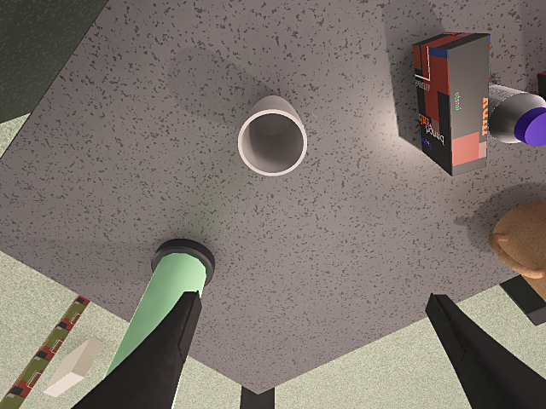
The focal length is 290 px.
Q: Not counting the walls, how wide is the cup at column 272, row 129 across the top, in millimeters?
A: 53 millimetres
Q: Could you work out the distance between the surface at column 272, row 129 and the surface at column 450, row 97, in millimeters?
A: 170 millimetres
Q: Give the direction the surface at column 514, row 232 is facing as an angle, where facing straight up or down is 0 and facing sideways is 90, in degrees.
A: 84 degrees
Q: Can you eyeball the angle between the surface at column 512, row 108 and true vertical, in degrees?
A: 26 degrees
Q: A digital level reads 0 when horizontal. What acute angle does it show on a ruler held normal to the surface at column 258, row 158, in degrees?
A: 2 degrees
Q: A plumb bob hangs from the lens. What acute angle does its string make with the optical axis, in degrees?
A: 32 degrees
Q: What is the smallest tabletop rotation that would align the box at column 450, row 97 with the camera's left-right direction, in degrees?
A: 70 degrees
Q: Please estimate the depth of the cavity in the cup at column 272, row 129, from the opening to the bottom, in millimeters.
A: 85 millimetres
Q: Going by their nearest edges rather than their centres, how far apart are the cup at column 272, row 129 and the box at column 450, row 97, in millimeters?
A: 124 millimetres
